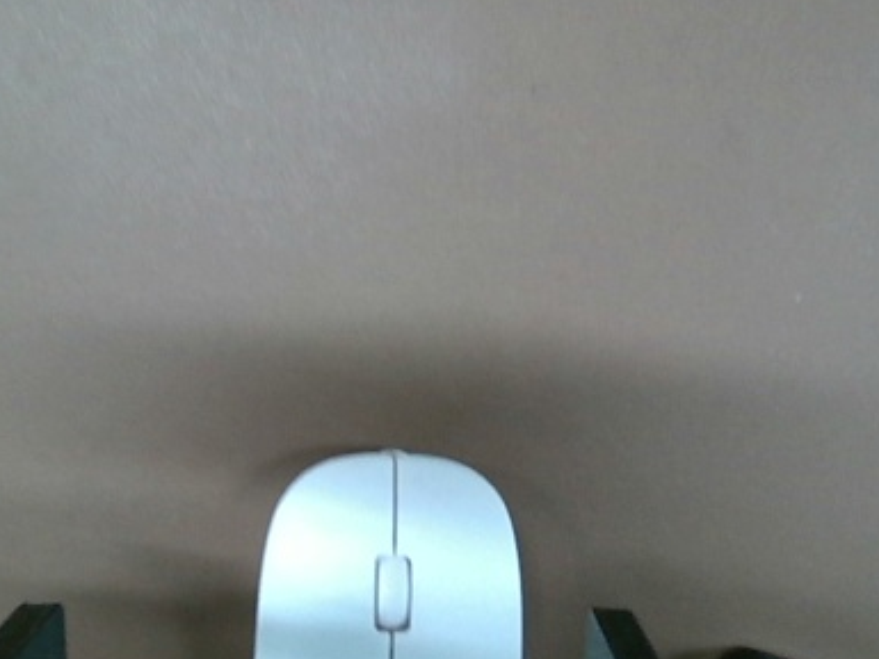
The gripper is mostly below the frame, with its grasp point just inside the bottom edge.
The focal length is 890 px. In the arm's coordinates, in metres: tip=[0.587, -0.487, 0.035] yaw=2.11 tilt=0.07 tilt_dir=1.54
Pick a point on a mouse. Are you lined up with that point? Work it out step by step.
Mouse: pixel (389, 639)
Where the gripper would land: (329, 563)
Gap right in the picture ≈ 0.012 m
Gap up in the picture ≈ -0.017 m
Picture right, in the arm's axes = (cos(yaw), sin(yaw)) = (cos(2.11), sin(2.11)) = (-0.513, 0.858)
Picture up, in the arm's axes = (-sin(yaw), cos(yaw)) = (-0.858, -0.513)
Move = gap right × picture right + gap up × picture up = 0.012 × (-0.513, 0.858) + (-0.017) × (-0.858, -0.513) = (0.008, 0.019) m
New position = tip + move = (0.587, -0.487) + (0.008, 0.019) = (0.595, -0.468) m
Length of the move = √(0.008² + 0.019²) = 0.021 m
Lined up (within 0.02 m)? 0.021 ≥ 0.02, so no
